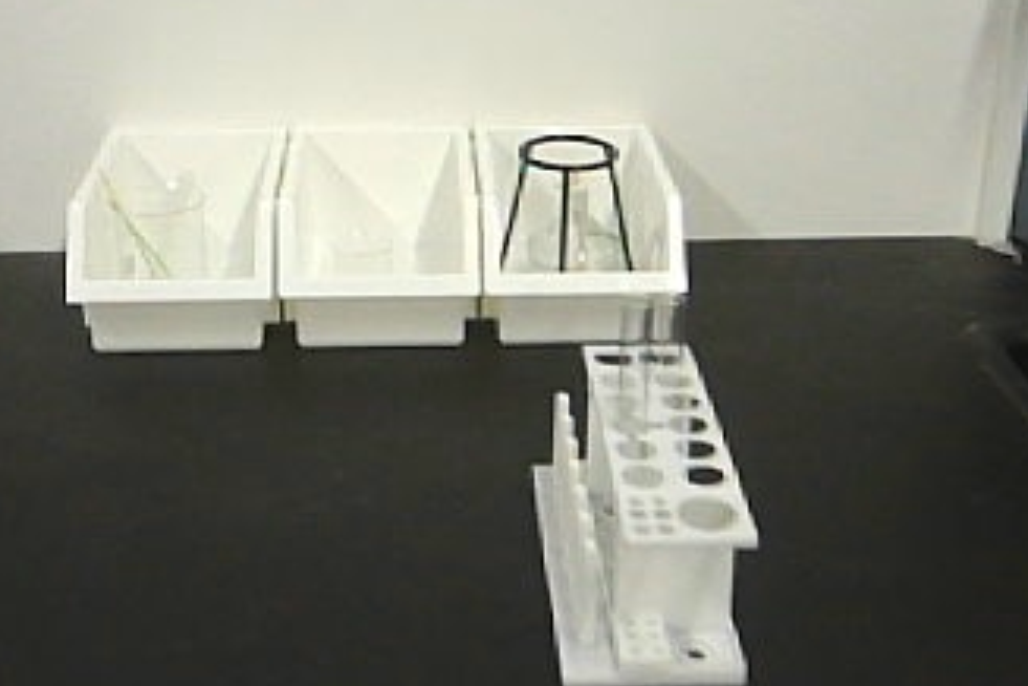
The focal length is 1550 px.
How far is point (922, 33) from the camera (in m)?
1.32
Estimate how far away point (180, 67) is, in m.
1.31
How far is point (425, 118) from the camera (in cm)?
134.4
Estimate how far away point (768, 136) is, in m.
1.35
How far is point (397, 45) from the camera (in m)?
1.31
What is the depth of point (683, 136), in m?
1.35
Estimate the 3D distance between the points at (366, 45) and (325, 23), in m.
0.04
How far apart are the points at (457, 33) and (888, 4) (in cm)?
36.7
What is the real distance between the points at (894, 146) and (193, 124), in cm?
61.1
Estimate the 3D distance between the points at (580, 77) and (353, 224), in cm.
23.4
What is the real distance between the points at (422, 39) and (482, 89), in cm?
6.7
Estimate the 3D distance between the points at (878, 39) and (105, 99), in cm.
66.3
